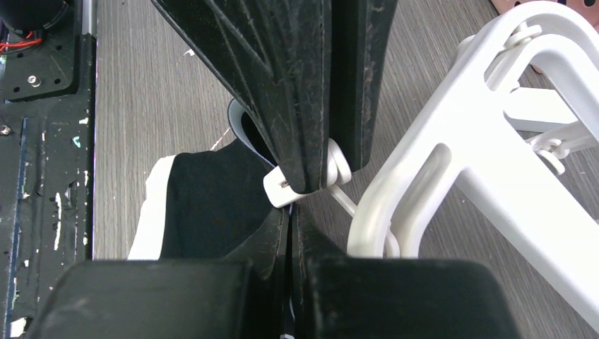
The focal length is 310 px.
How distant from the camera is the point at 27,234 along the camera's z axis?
0.256 metres

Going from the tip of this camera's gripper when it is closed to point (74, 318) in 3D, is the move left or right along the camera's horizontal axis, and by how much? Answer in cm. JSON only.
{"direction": "left", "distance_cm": 1.9}

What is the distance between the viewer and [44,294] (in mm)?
241

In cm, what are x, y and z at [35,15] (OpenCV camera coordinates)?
(-25.4, -15.4, 29.5)

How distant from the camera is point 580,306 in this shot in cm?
11.8

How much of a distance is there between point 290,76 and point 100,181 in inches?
10.35

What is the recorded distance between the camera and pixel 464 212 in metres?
0.237

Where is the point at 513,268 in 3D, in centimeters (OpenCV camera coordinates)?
(16.0, 7.0, 22.2)

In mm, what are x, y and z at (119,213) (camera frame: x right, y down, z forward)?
(-149, 34, 257)

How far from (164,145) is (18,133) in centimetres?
14.3

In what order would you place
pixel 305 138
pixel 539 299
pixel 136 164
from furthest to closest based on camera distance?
pixel 136 164 > pixel 539 299 > pixel 305 138

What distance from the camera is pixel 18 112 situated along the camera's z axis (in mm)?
289

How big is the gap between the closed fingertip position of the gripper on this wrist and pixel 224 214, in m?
0.109

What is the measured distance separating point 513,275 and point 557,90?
15.4 cm

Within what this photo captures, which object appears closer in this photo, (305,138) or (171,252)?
(305,138)

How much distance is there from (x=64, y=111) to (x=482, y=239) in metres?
0.384

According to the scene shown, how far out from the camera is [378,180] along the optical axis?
3.60 inches

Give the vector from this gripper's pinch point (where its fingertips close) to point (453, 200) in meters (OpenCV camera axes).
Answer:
(0.127, 0.004, 0.090)

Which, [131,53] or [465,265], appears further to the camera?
[131,53]

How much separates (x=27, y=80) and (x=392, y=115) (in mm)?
347

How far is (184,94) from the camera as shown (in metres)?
0.287

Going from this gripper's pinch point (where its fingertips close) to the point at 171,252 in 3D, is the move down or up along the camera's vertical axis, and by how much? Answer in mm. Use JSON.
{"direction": "down", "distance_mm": 43}

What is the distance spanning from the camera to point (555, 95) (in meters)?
0.238

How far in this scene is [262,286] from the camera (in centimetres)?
4.4

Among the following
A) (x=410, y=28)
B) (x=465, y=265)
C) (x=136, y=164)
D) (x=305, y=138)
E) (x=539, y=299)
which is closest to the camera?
(x=465, y=265)

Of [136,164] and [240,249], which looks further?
[136,164]

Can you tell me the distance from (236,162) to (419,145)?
0.184 metres
